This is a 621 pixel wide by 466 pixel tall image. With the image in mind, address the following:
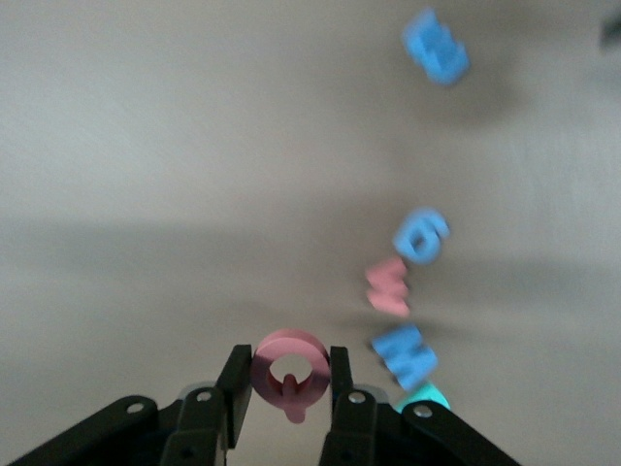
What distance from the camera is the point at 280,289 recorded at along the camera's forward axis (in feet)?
0.835

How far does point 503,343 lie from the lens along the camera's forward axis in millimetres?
257

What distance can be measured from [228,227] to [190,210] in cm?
2.8

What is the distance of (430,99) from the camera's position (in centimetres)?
24.3

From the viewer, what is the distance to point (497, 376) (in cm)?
25.9

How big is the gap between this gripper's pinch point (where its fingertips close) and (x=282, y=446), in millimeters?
132

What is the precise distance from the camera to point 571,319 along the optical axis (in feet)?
0.836

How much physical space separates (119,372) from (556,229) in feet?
1.030

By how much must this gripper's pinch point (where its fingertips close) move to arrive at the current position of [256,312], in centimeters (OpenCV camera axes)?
(-2.8, -1.1, 9.2)

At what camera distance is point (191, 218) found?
9.86 inches

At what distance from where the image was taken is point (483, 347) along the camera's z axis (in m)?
0.257

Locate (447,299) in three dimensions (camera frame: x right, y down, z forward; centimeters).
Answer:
(9.1, 4.2, 25.4)

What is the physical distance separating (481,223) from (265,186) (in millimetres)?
146

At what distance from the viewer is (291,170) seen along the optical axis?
0.811 feet

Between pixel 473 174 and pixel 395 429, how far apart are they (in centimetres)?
18.7

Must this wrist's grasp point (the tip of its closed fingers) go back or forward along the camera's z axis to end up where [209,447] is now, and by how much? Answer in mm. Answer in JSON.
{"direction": "back", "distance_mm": 77}

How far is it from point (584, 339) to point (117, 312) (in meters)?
0.321

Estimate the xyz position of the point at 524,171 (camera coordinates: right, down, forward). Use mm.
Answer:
(139, -43, 246)

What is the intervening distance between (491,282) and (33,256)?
31.1 centimetres

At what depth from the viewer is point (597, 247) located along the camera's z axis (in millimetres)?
250

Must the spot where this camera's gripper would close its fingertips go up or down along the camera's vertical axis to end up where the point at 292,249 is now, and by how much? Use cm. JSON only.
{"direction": "up", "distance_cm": 5.4}

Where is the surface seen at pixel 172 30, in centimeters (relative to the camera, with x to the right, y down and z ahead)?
(-9.1, -13.3, 24.0)
